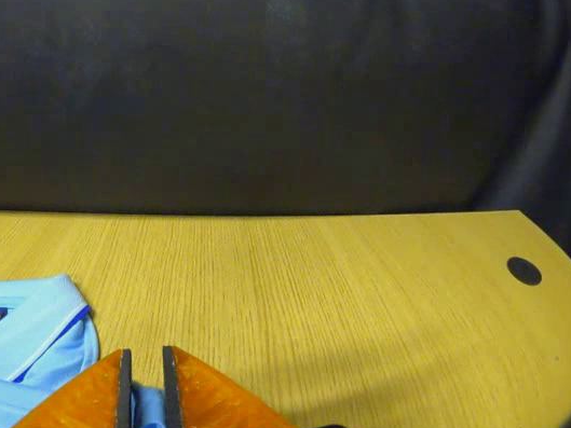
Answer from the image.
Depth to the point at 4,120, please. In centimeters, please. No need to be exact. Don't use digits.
Twenty-three centimetres.

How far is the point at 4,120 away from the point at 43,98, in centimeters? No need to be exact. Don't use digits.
Five centimetres.

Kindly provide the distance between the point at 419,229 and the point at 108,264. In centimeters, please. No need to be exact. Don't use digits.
Thirty-six centimetres.

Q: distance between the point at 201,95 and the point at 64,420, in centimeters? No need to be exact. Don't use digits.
Twenty-nine centimetres.

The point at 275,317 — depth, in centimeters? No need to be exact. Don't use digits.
Twenty-six centimetres.

